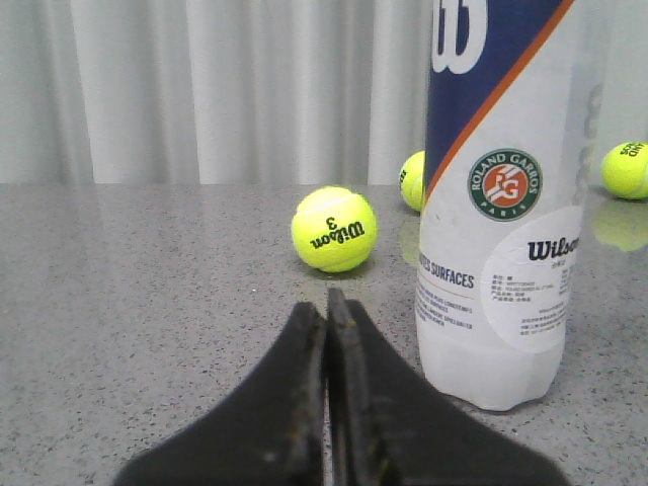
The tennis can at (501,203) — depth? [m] about 0.207 m
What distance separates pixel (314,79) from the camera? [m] about 0.623 m
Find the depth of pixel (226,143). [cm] about 66.1 cm
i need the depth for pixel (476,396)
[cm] about 24.2 cm
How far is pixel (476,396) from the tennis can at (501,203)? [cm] about 9.9 cm
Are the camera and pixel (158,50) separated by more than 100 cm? no
